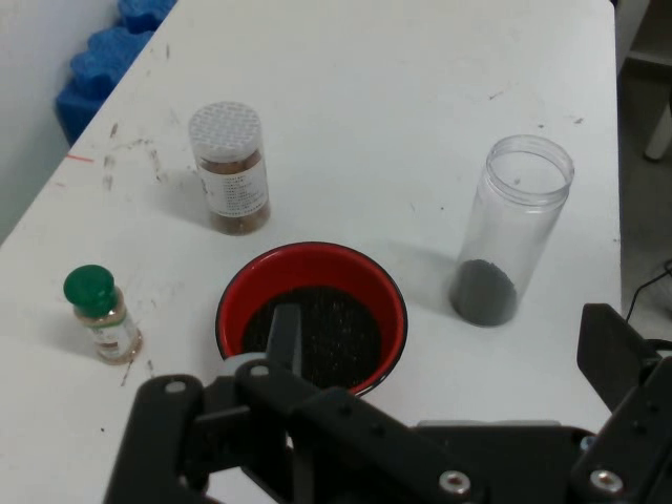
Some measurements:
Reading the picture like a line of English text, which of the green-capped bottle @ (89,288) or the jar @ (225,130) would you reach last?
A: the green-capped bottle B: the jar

B

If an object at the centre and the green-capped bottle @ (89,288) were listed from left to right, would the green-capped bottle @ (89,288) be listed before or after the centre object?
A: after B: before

B

